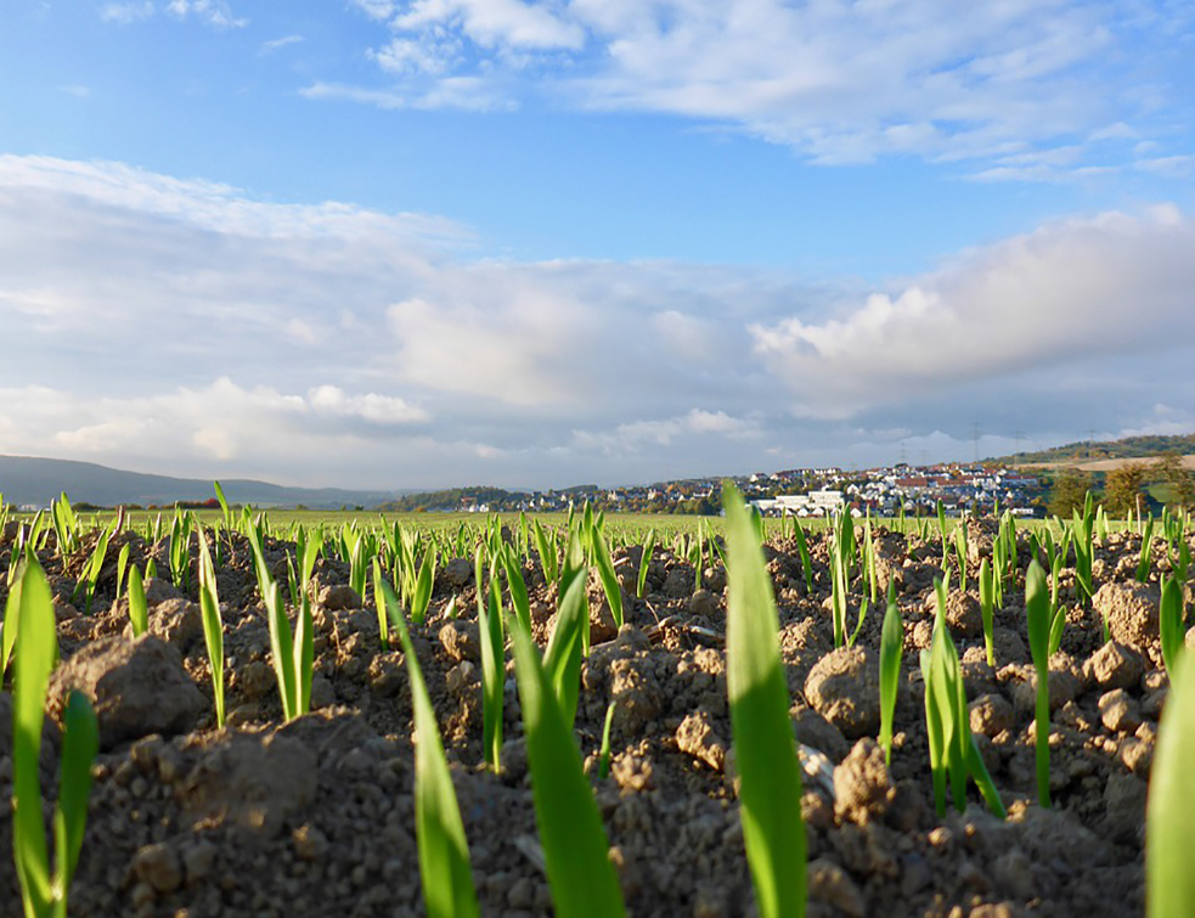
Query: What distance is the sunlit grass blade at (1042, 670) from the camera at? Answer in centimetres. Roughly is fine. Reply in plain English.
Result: 35 cm or so.
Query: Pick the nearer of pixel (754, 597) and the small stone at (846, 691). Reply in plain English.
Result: Pixel (754, 597) is closest.
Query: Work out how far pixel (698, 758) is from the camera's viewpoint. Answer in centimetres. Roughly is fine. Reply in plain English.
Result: 37 cm.
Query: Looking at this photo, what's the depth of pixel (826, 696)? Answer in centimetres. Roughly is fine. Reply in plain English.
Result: Its depth is about 41 cm.
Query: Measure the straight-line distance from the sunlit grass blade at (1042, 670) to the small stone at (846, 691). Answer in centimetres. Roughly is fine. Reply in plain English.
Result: The distance is about 8 cm.
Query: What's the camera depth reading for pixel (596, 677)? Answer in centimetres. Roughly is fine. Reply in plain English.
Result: About 44 cm from the camera.
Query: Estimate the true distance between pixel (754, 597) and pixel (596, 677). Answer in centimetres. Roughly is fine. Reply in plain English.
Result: Approximately 23 cm.
